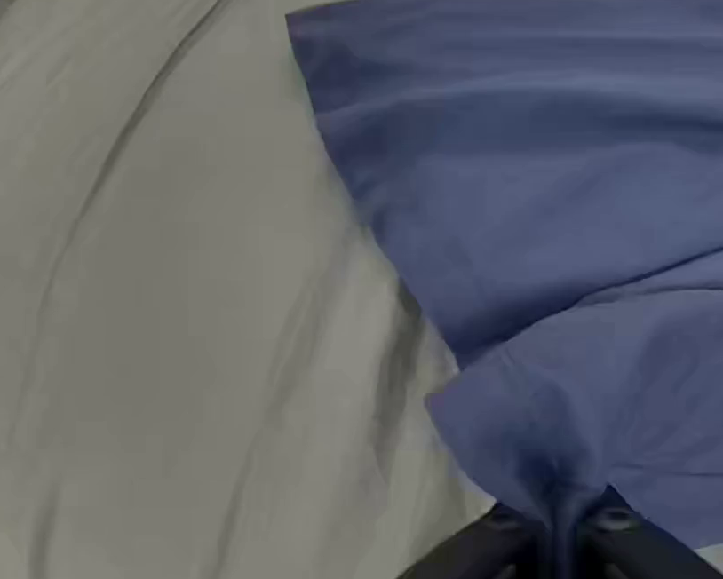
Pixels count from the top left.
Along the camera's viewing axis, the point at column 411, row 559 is 0.133 m out.
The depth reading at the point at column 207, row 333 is 0.180 m.
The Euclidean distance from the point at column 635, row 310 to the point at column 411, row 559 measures 0.100 m.
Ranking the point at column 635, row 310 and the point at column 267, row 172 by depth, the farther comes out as the point at column 267, row 172.
